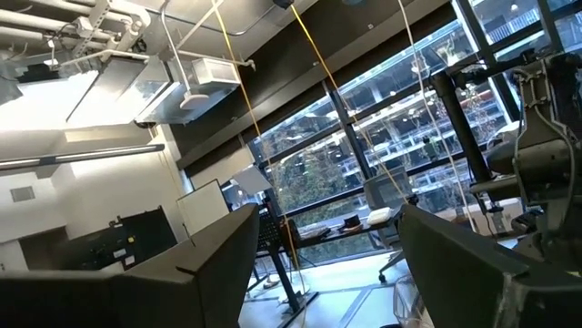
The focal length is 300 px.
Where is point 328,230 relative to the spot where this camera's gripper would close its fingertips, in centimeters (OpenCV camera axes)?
(25.1, 45.0, 208.5)

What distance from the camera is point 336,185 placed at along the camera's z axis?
11.150 ft

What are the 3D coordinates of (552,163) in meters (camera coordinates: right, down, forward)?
(0.344, -0.005, 0.387)

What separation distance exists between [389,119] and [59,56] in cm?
294.1

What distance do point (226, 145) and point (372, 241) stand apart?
2209mm

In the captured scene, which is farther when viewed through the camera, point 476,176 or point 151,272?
point 476,176

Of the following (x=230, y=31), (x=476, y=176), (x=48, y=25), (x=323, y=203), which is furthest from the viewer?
(x=323, y=203)

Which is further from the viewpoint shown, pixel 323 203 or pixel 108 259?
pixel 323 203

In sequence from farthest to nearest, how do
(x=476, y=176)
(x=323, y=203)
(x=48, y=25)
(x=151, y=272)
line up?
(x=323, y=203) → (x=48, y=25) → (x=476, y=176) → (x=151, y=272)

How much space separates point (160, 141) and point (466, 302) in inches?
180.32

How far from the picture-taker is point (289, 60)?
3.312 m

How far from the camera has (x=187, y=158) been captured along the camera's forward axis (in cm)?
424.1

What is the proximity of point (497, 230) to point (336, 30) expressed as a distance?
245.1 cm

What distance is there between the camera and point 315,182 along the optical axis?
11.508ft

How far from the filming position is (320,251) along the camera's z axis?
354.3 cm

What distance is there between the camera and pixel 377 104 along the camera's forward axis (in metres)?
3.066

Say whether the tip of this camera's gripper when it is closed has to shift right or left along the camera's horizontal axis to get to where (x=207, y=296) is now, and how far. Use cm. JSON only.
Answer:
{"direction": "left", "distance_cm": 2.9}

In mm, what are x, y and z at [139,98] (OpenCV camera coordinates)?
(-1624, -717, 3086)

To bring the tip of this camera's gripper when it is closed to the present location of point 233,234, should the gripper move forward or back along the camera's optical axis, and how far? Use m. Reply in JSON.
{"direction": "back", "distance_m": 0.030}

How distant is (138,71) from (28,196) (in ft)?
6.765

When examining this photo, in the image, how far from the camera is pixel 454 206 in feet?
9.368

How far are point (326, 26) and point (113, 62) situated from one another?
202.8 centimetres

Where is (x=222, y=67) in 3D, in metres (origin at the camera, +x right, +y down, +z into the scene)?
(-0.788, -1.094, 3.248)

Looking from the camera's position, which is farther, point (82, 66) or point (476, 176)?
point (82, 66)

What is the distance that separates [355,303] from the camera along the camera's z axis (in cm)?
251.7

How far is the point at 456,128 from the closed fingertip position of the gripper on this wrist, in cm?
99.4

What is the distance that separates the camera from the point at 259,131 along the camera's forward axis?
12.255 ft
